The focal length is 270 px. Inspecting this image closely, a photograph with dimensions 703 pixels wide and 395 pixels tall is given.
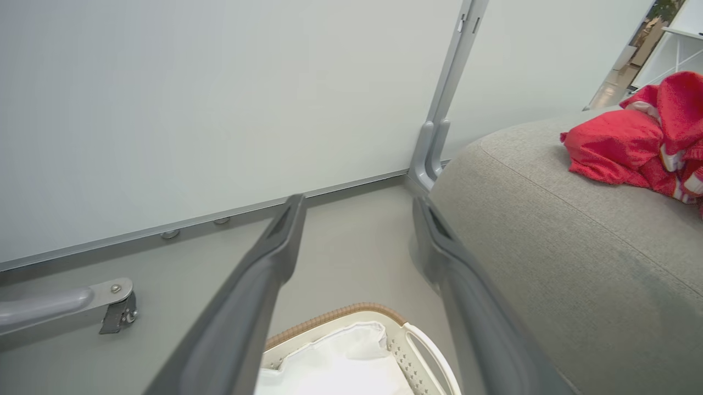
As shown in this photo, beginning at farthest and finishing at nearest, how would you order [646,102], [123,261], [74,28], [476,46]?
[476,46]
[123,261]
[646,102]
[74,28]

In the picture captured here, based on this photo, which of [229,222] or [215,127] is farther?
[229,222]

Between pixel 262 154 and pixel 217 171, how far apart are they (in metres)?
0.092

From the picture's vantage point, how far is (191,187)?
514 mm

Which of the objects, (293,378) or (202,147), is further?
(202,147)

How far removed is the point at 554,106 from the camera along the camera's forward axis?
41.13 inches

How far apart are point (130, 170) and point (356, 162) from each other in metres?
0.465

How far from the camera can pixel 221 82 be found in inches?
16.91

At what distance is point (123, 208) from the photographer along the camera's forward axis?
1.544ft

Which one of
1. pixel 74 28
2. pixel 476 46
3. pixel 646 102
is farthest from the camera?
pixel 476 46

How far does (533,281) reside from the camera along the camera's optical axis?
1.275 feet

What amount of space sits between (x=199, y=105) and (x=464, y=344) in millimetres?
496

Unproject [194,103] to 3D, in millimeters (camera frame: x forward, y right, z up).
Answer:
(429, -258, 140)

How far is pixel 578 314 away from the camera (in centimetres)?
34.7

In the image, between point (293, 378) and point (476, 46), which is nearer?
point (293, 378)

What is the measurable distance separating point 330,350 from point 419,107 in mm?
581

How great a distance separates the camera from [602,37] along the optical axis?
90.5 cm

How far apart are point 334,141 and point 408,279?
358mm

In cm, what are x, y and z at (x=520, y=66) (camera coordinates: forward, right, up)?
(79.0, 50.3, 37.0)

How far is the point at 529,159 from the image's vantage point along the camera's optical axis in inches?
16.60

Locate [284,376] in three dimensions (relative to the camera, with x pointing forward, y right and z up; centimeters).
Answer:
(36.0, -9.4, -25.6)

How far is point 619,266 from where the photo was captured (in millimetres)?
314

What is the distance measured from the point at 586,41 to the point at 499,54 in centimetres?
44.9
